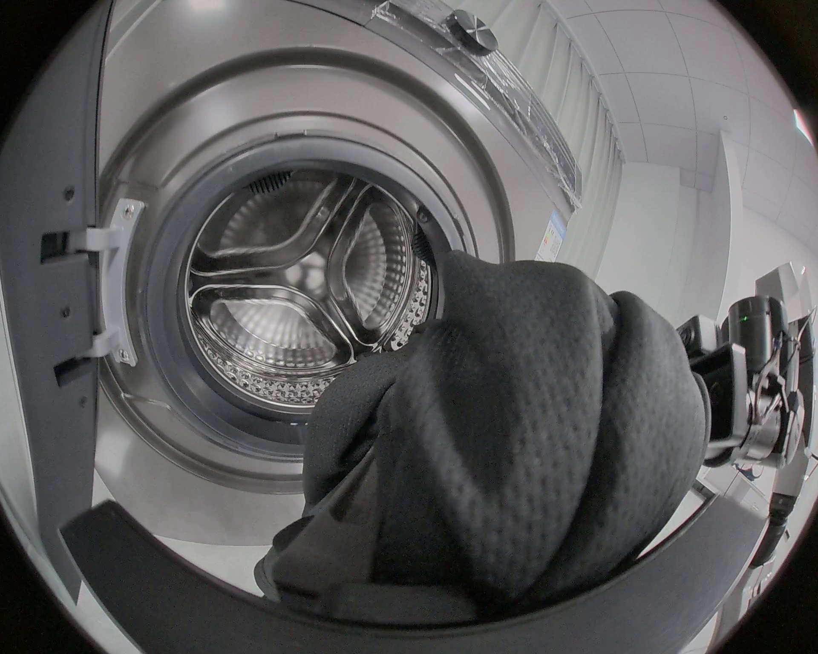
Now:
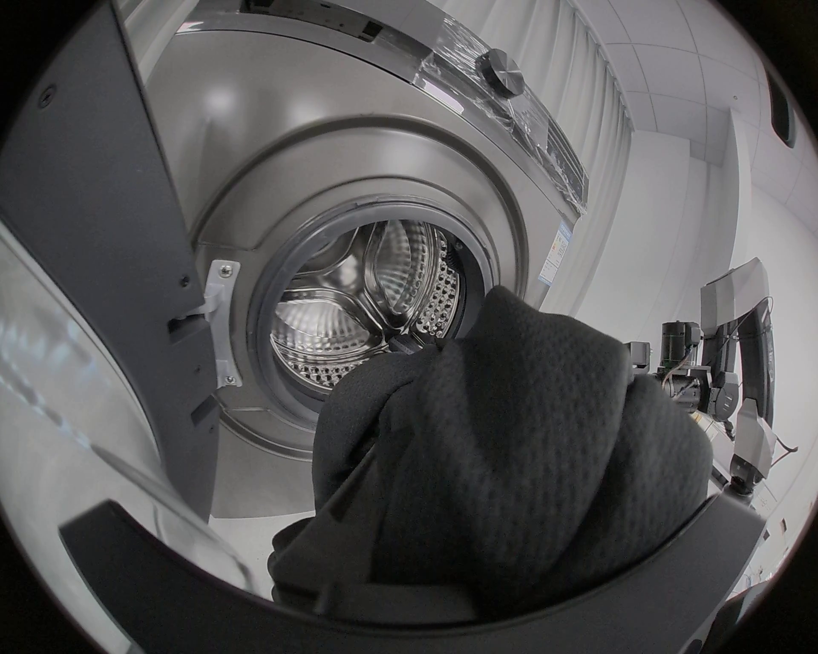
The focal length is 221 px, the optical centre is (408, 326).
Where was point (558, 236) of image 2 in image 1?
[550, 228]
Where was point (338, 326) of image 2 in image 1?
[303, 337]
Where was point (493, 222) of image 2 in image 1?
[465, 192]
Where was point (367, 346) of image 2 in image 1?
[333, 363]
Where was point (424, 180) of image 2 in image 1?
[372, 123]
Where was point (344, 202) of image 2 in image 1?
[265, 135]
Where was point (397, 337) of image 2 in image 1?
[367, 354]
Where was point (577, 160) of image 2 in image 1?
[567, 146]
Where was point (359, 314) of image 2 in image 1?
[323, 323]
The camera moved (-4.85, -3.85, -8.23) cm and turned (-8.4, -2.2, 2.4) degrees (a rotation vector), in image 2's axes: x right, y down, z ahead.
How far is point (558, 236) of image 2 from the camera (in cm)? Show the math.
Match in image 1: (550, 228)
Lens distortion: too large to triangulate
Depth ≈ 33.2 cm
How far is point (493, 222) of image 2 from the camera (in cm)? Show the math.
Match in image 1: (465, 192)
Lens distortion: too large to triangulate
Depth ≈ 26.4 cm
